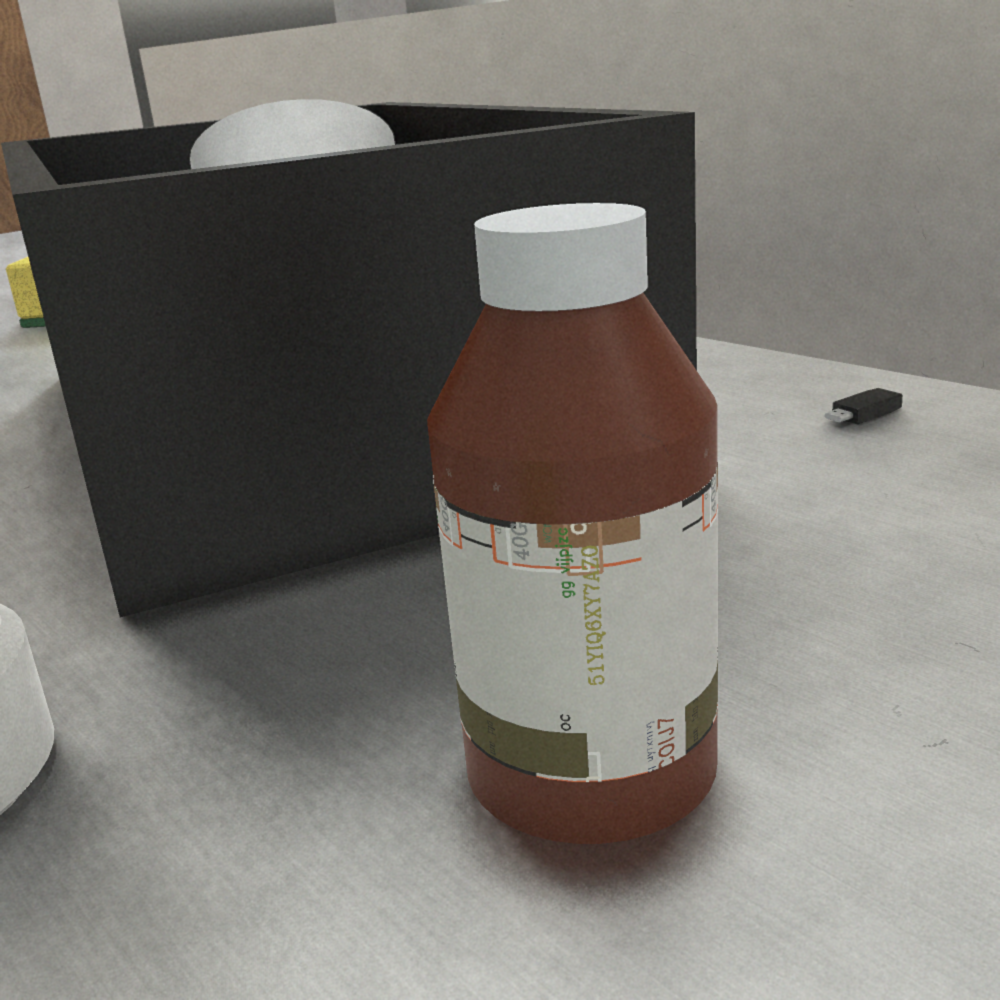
1. please estimate depth for the plug @ column 865, row 406
about 16 inches
2. Between the spot at column 757, row 243 and the spot at column 200, row 419, which is at greater depth?
the spot at column 757, row 243
3. What is the Euclidean distance between the bottle @ column 579, row 535 and the plug @ column 865, row 406?
about 10 inches
4. What is the depth value of the spot at column 31, row 283?
about 27 inches
5. Please give distance of the spot at column 757, row 243 from the spot at column 78, row 10.
about 199 inches
6. Can you tell how far the bottle @ column 579, row 535 is from the camera?
about 7 inches
7. Could you estimate how far the spot at column 94, row 782 is from the camera?
about 9 inches
